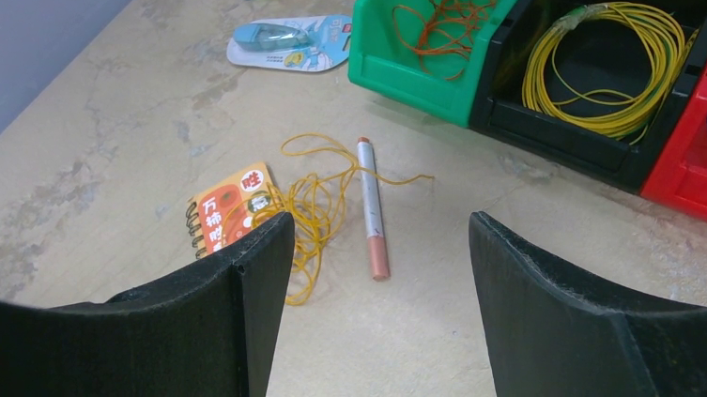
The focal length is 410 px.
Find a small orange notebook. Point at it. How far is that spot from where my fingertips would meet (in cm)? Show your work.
Where the fingertips would meet: pixel (380, 220), depth: about 15.0 cm
Small orange notebook: pixel (221, 209), depth: about 35.8 cm
Ahead = object depth - fingertip depth = 35.8 - 15.0 = 20.8 cm
Right of the fingertips: about -14.3 cm
Down from the fingertips: about 1.2 cm
Distance = sqrt(ahead^2 + right^2 + down^2) = sqrt(20.8^2 + (-14.3)^2 + 1.2^2) = 25.3 cm
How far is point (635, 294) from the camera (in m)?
0.077
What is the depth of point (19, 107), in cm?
57.9
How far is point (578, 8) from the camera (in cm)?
33.2
